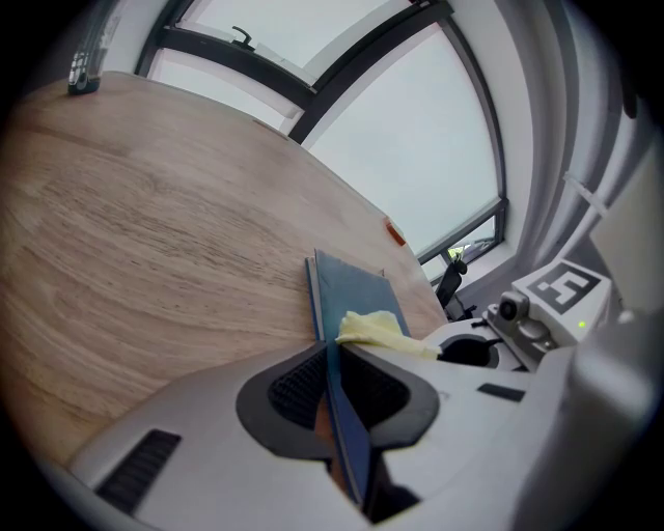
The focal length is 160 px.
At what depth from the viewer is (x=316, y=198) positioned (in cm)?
25.9

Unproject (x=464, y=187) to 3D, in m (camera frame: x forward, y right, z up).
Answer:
(0.996, 1.111, 0.651)

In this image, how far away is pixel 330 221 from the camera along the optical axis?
9.48 inches

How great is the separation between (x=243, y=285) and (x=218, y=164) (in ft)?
0.51

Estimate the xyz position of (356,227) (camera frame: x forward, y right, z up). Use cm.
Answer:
(30.7, 5.0, 7.5)

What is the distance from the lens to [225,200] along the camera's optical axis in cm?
12.3

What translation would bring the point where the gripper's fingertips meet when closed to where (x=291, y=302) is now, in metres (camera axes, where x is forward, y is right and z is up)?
(0.006, -0.039, 0.025)

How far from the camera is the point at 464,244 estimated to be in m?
1.71

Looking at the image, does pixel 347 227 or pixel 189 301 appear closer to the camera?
pixel 189 301

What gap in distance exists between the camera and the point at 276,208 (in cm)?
16.7

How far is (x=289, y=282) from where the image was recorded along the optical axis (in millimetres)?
125

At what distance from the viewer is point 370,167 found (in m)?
0.85

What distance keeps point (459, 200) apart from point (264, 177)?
62.59 inches

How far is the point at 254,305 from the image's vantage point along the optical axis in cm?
9.6

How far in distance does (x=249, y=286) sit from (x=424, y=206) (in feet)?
4.61

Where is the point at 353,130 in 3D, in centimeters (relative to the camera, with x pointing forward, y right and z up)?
(67.6, 11.7, 71.7)

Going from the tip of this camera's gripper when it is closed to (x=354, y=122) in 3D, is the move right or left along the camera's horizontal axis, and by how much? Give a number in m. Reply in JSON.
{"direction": "right", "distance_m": 0.112}

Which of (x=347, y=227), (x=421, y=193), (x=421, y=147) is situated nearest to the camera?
(x=347, y=227)

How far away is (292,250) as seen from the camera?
5.82 inches

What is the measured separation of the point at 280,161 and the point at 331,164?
69.5 cm

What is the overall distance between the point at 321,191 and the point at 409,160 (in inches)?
35.59

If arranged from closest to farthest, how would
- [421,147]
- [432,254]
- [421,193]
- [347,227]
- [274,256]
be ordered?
[274,256], [347,227], [421,147], [421,193], [432,254]

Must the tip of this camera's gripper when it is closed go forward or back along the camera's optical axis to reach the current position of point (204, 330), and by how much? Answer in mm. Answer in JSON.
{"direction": "back", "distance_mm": 43}

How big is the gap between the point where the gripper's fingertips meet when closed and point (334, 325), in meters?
0.01

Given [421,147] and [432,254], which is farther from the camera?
[432,254]

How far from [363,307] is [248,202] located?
0.517 ft
